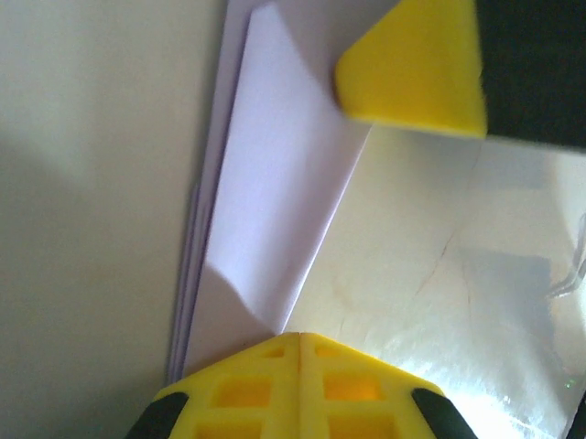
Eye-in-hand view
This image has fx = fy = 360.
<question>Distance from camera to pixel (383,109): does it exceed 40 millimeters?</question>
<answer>Yes.</answer>
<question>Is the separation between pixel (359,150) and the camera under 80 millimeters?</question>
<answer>No.</answer>
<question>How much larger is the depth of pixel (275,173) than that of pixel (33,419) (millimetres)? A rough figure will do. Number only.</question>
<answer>28</answer>
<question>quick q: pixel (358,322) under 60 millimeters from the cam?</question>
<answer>No.</answer>
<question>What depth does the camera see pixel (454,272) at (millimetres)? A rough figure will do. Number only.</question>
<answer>152</answer>
